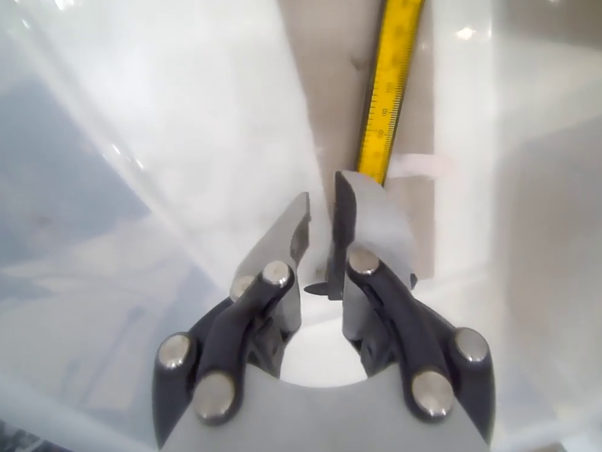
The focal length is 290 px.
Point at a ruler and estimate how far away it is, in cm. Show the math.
Position in the image: (394, 44)
Opposite edges: (377, 32), (415, 39)
Apparent span = sqrt((415 - 377)**2 + (39 - 32)**2) = 39 px
Physical span ~ 1.5 cm
Depth = focal length * physical span / apparent span = 290 * 1.5 / 39 = 11.2 cm
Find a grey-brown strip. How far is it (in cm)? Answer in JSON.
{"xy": [314, 14], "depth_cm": 10.8}
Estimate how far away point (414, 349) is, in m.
0.065
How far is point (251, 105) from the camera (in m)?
0.125
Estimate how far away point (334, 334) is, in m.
0.231
